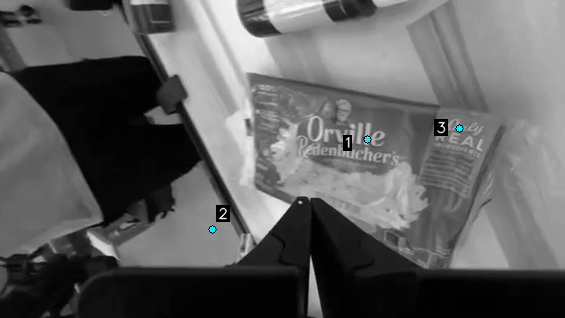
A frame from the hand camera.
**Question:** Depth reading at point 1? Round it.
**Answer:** 17cm, roughly.

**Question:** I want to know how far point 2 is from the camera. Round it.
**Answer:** Estimated at 148cm.

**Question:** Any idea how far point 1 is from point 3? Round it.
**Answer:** Around 5cm, point to point.

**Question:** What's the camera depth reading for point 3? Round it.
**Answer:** Depth: 14cm.

